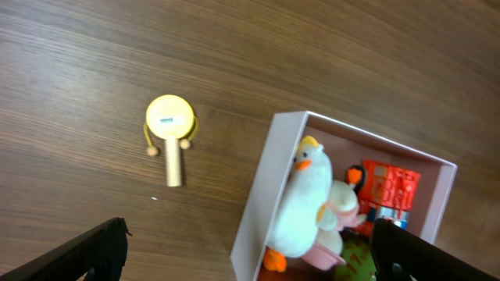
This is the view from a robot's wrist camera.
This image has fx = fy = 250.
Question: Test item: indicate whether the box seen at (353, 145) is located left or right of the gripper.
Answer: Right.

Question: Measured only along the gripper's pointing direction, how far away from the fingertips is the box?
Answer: About 24.1 cm.

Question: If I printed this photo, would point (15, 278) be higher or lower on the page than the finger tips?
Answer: Lower.

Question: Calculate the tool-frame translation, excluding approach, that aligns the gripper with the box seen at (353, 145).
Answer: Right by 14.2 cm, down by 8.7 cm.

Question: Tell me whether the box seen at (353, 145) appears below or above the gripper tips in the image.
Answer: Above.

